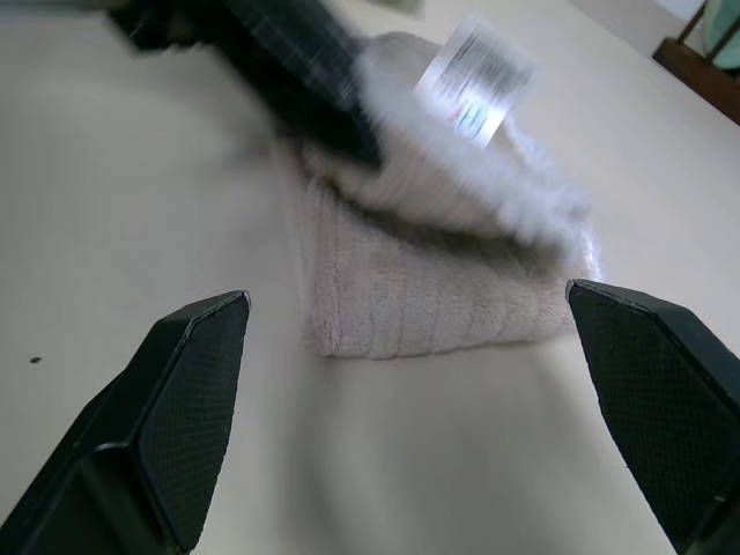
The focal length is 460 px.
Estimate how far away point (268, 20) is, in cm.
11.8
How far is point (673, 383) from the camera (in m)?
0.07
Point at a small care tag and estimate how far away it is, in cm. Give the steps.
Location: (476, 78)
Edge pixels: (438, 54), (512, 106)
Apparent size = sqrt((512 - 438)**2 + (106 - 54)**2) = 90 px
Physical size ~ 3.5 cm
Depth = focal length * physical size / apparent size = 460 * 3.5 / 90 = 17.9 cm
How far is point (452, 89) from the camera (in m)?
0.17
